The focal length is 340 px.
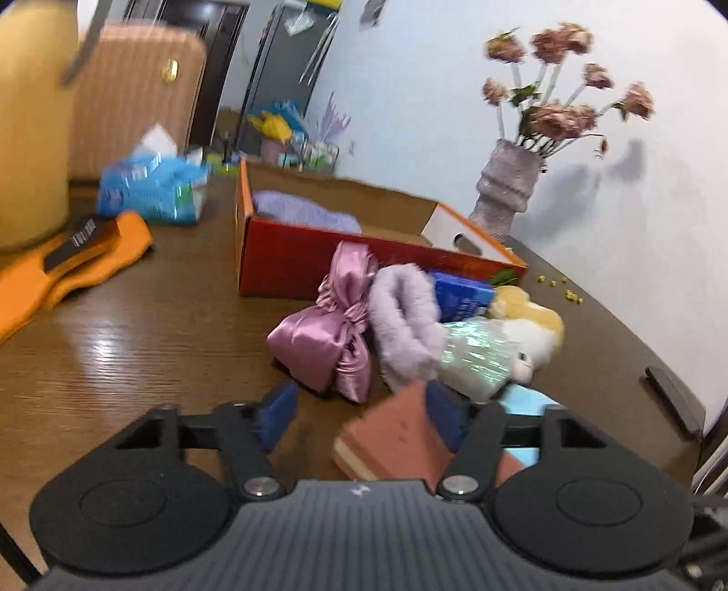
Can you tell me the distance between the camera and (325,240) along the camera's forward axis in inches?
10.33

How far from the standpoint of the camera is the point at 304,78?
2424 millimetres

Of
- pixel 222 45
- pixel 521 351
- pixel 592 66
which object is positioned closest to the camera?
pixel 521 351

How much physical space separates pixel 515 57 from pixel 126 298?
2.042 feet

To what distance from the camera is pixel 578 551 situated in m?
0.035

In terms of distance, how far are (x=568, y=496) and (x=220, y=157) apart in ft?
11.180

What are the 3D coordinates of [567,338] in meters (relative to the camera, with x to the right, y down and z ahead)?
(0.291, 0.049, 0.422)

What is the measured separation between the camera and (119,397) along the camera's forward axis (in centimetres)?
15.0

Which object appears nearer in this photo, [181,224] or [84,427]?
[84,427]

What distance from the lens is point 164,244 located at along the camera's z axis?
0.968ft

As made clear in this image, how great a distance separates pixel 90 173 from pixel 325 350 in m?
0.447

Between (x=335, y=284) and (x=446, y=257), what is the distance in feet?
0.421

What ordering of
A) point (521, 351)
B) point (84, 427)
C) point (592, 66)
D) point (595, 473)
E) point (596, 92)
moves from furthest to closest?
point (596, 92) → point (592, 66) → point (521, 351) → point (84, 427) → point (595, 473)

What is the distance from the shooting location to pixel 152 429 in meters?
0.077

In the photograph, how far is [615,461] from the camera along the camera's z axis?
0.179 feet

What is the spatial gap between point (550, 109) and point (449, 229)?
31.0 cm

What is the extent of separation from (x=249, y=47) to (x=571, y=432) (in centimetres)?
472.6

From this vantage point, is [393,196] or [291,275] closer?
[291,275]

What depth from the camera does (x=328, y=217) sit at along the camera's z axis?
430 millimetres

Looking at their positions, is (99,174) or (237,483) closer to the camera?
(237,483)

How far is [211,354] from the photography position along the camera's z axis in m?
0.205

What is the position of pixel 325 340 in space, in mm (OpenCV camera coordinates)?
(-22, 21, 192)

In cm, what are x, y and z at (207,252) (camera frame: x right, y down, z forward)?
(-15.4, -5.1, 31.0)
